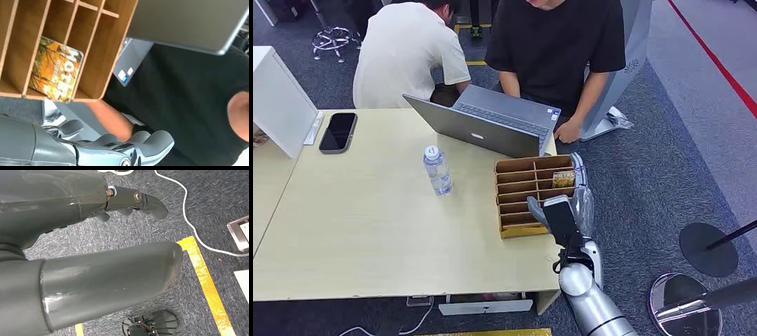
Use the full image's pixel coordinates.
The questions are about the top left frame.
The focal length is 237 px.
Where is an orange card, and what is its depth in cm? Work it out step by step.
Pixel: (55, 67)
Edge pixels: (47, 97), (63, 44)
Span in pixels = √((63 - 47)² + (97 - 44)²) = 55 px
Real span ≈ 5.5 cm
Distance from the camera = focal length · real span / span in pixels = 237 · 5.5 / 55 = 23.7 cm
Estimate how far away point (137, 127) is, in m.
0.808
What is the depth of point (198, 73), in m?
0.750
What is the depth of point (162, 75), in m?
0.795
